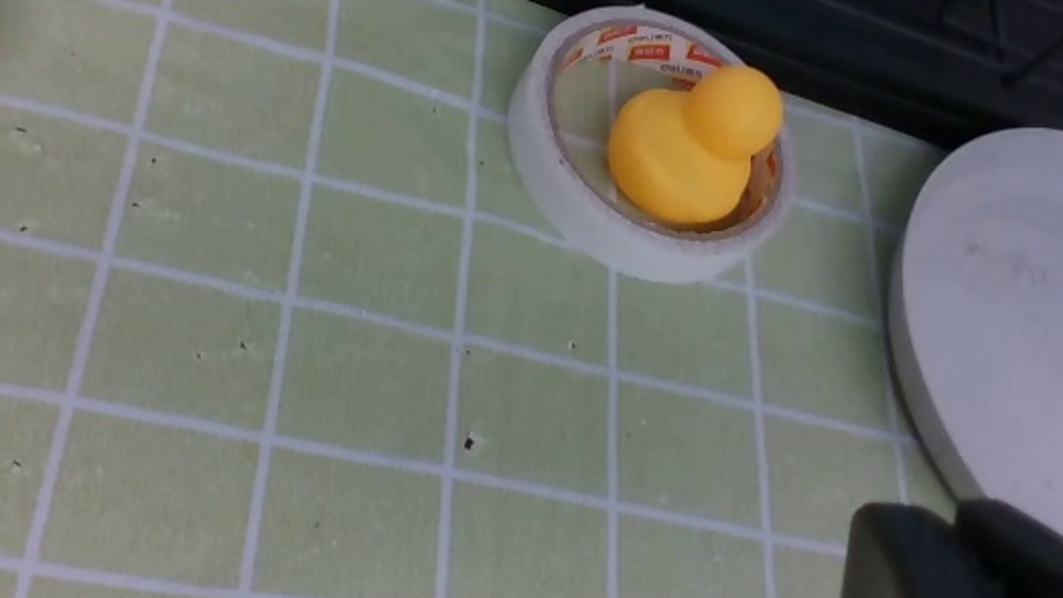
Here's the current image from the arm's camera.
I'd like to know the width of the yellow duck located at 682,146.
Roughly 0.055 meters
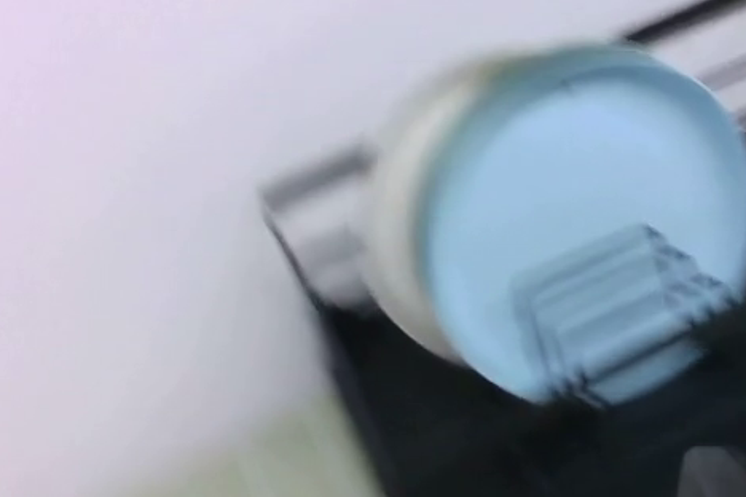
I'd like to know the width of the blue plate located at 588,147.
Roughly 0.191 meters
